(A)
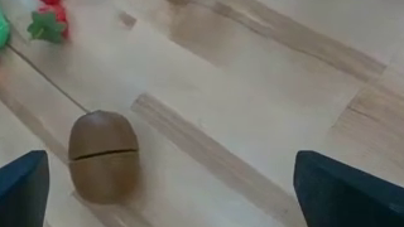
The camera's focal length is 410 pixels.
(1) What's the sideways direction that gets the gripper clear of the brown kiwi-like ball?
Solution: right
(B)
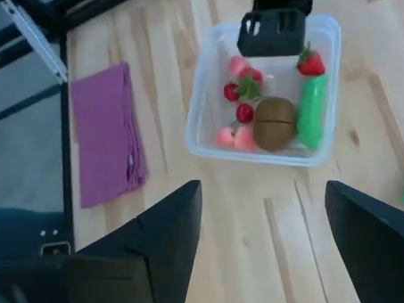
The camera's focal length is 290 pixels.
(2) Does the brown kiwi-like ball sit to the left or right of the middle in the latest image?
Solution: right
